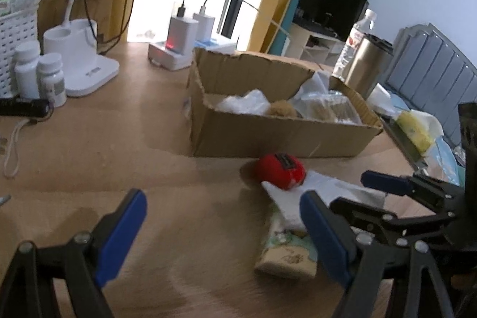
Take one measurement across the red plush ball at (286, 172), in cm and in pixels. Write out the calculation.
Real span ≈ 5.1 cm
Edge pixels: (256, 162), (304, 178)
Span in the image = √((304 − 256)² + (178 − 162)²) = 51 px
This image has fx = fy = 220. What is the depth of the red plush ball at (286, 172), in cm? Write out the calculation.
Depth = focal length × real span / span in the image = 220 × 5.1 / 51 = 22.0 cm
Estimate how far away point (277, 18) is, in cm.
100.0
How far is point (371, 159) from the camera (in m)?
0.31
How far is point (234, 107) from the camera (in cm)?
23.7
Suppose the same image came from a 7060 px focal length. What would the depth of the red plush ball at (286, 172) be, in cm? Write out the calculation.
Depth = focal length × real span / span in the image = 7060 × 5.1 / 51 = 706.0 cm
